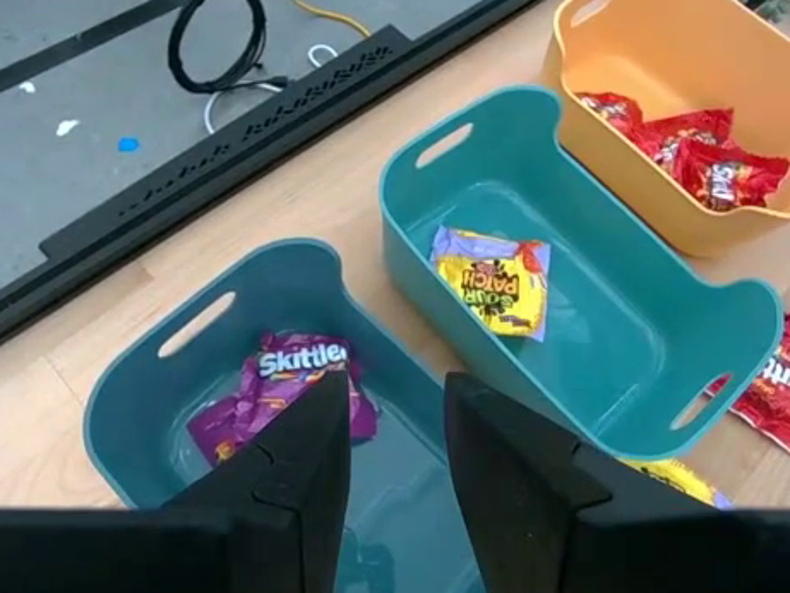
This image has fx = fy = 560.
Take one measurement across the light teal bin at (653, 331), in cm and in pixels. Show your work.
Actual span ≈ 20.9 cm
Opposite edges: (411, 143), (718, 416)
Span in the image = sqrt((718 - 411)^2 + (416 - 143)^2) = 411 px
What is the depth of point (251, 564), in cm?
3.9
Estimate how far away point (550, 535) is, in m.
0.063
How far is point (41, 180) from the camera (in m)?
1.340
